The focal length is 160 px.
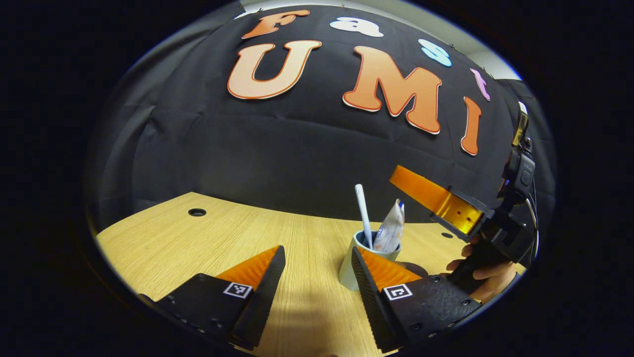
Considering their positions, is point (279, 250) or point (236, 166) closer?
point (279, 250)

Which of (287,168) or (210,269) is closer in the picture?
(210,269)

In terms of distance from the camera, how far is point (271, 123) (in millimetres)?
445

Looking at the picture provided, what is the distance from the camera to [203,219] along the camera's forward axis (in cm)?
34.9

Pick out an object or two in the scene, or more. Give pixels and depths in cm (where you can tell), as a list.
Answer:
- toothpaste (391, 230)
- desk (207, 243): 26.3 cm
- toothbrush (363, 214)
- cup (350, 270)

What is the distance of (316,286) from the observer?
21.3 cm

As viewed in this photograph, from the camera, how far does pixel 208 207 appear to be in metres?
0.42

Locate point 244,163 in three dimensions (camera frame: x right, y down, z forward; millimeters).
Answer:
(-236, -65, 479)

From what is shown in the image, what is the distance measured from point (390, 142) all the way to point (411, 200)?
26.9 cm

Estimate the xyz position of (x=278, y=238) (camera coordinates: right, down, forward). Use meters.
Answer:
(-0.093, 0.158, 0.358)

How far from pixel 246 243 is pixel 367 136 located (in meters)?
0.48

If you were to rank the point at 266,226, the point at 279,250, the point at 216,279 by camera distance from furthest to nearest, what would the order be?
the point at 266,226 > the point at 279,250 > the point at 216,279

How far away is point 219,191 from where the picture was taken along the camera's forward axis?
0.50 meters

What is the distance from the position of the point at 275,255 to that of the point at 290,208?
413 mm

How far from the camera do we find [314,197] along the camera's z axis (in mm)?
516

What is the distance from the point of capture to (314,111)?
43.9cm

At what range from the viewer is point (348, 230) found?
465mm

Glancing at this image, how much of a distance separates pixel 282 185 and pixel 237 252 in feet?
0.94
